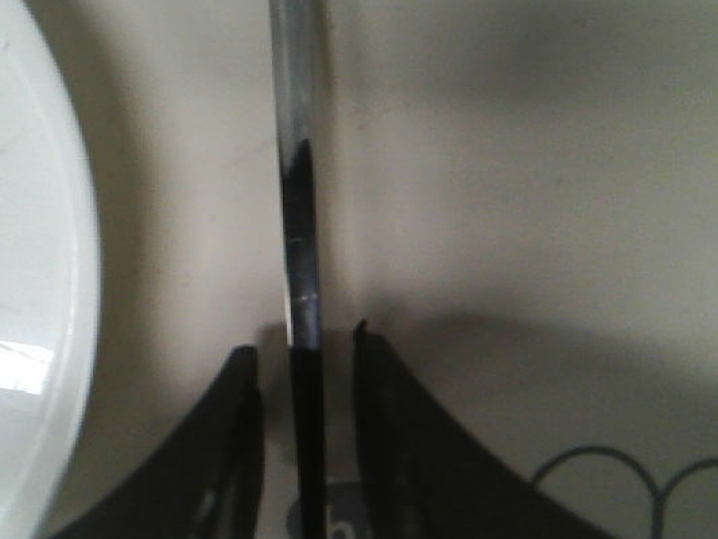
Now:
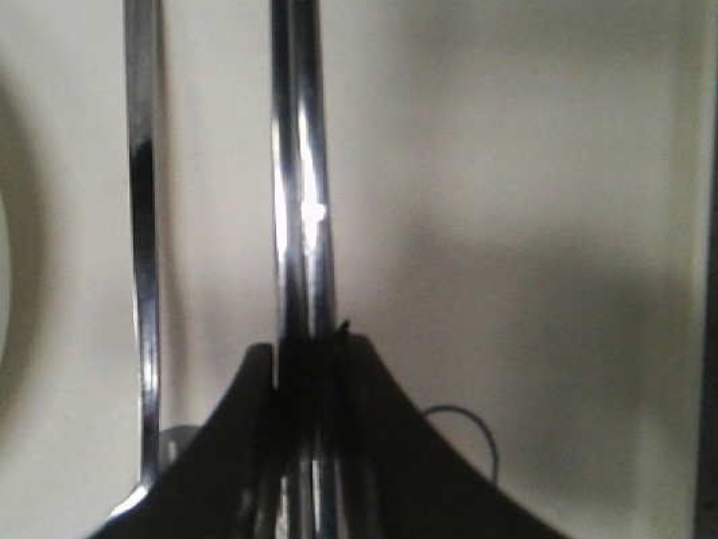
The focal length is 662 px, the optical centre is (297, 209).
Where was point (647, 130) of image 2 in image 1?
out of view
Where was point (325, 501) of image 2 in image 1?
moved
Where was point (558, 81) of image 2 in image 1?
out of view
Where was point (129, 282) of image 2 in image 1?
[265, 285]
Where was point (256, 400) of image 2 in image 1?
on the gripper
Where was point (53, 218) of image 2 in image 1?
[157, 197]
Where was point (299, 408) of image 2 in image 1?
on the gripper
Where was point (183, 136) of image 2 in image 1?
[342, 85]
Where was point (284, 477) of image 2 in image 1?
on the gripper
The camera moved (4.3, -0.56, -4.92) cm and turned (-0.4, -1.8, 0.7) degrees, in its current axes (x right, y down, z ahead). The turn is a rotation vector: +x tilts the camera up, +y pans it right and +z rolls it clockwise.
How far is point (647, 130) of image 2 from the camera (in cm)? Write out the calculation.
Match in image 1: out of view, so can't triangulate
Depth ≈ 16.0 cm
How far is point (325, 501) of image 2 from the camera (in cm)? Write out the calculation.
Match in image 1: it moved, so can't triangulate
Depth ≈ 10.1 cm
